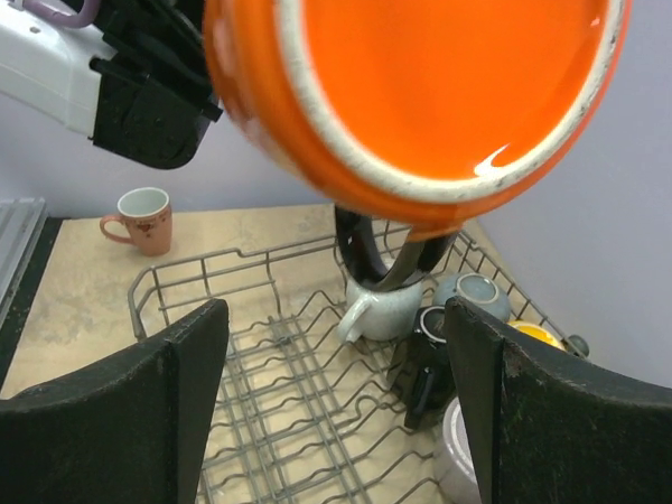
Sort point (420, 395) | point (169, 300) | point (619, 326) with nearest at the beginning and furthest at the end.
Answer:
point (420, 395), point (619, 326), point (169, 300)

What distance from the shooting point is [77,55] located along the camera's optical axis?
10.42 inches

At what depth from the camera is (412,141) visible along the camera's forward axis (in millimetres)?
84

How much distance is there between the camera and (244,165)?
2.466ft

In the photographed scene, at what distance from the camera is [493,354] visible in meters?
0.10

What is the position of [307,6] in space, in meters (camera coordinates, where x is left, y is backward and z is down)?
(0.005, -0.070, -0.039)

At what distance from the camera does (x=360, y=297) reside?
0.53 meters

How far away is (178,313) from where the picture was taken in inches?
23.46

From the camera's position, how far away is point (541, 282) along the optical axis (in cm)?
63.9

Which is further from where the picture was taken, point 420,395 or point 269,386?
point 269,386

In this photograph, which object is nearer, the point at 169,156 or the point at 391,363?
the point at 169,156

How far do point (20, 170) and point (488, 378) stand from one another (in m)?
0.81

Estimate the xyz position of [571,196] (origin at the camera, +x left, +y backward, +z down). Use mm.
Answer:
(-309, -572, -73)

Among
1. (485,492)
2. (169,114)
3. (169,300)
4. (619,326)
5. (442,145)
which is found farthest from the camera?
(169,300)

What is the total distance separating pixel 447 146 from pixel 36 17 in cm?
29.5

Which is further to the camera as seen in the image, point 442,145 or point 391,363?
point 391,363

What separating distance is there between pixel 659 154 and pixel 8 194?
910 mm

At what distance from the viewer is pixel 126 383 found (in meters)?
0.08

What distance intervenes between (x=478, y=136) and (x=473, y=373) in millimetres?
64

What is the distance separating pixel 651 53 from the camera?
45.5 centimetres

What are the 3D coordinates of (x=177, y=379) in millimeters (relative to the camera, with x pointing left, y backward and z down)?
(37, -102, 30)

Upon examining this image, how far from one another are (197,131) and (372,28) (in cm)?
23.2

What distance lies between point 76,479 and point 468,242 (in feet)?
2.25
